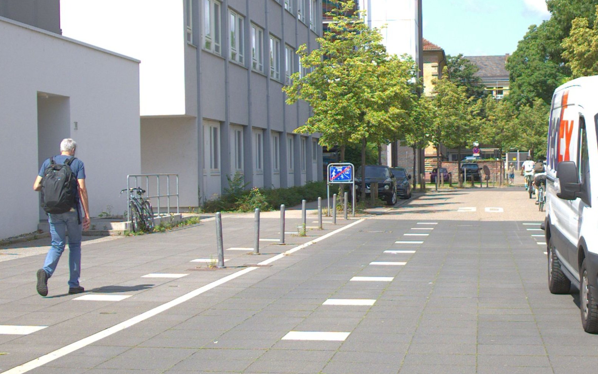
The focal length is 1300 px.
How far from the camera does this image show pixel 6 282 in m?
16.4

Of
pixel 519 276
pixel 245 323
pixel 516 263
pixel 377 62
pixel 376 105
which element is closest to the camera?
pixel 245 323

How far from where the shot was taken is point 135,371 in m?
9.54

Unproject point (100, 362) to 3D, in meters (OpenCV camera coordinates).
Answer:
(-1.49, 1.31, 9.81)

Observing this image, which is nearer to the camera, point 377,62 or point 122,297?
point 122,297

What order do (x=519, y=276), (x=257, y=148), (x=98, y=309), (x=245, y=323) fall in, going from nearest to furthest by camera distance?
(x=245, y=323) < (x=98, y=309) < (x=519, y=276) < (x=257, y=148)

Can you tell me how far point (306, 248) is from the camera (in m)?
23.5

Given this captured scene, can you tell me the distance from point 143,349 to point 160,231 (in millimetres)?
17902

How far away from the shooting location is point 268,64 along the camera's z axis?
54.6 metres

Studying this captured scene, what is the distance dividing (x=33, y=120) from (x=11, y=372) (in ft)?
59.9

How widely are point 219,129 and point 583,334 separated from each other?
1337 inches

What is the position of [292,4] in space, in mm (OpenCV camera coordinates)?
(-286, -8446, 60535)

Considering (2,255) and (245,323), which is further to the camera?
(2,255)

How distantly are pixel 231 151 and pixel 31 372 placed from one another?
3780cm

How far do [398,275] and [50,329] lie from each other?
274 inches

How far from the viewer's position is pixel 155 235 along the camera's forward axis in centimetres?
2694

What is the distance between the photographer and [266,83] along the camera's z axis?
176ft

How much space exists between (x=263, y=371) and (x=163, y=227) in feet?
64.3

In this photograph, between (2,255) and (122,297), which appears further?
(2,255)

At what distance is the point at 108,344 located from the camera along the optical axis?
10.8 m

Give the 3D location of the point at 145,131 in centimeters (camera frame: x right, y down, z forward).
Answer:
(-421, -151, 3582)

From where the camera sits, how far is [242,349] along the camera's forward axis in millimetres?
10612

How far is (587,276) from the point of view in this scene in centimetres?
1277
